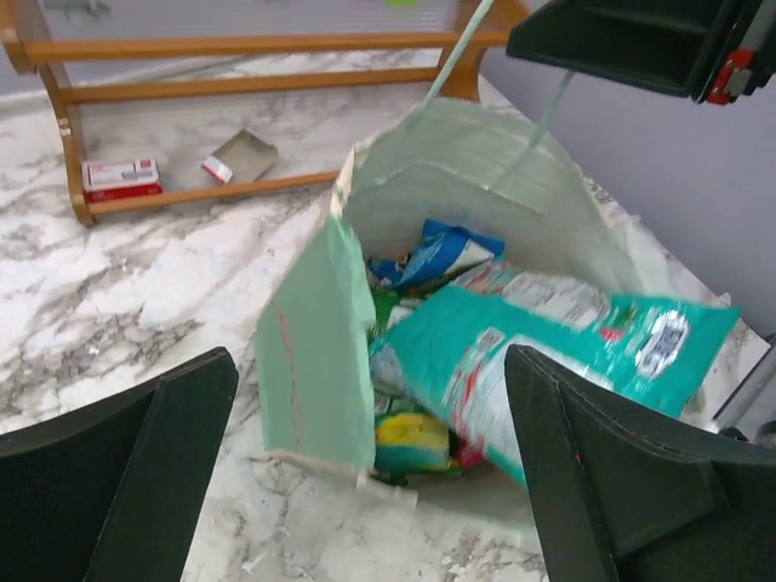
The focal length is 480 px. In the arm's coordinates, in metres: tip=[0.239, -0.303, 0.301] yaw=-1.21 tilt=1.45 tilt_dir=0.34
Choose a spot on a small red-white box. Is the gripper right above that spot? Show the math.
Small red-white box: pixel (109, 181)
Going straight down, the gripper lands at: (309, 508)
Offset right in the image ~ -0.222 m
Offset up in the image ~ 0.284 m
Image right, in the arm's axes = (cos(yaw), sin(yaw)) = (cos(-1.21), sin(-1.21)) = (0.353, -0.936)
Image up, in the arm's axes = (-sin(yaw), cos(yaw)) = (0.936, 0.353)
Move = offset right * image right + offset up * image up = -0.222 * (0.353, -0.936) + 0.284 * (0.936, 0.353) = (0.187, 0.308) m
Target = tip + move = (0.239, -0.303) + (0.187, 0.308) = (0.426, 0.005) m
Length of the move = sqrt(0.187**2 + 0.308**2) = 0.360 m
Lined up (within 0.02 m)? 0.360 >= 0.02, so no
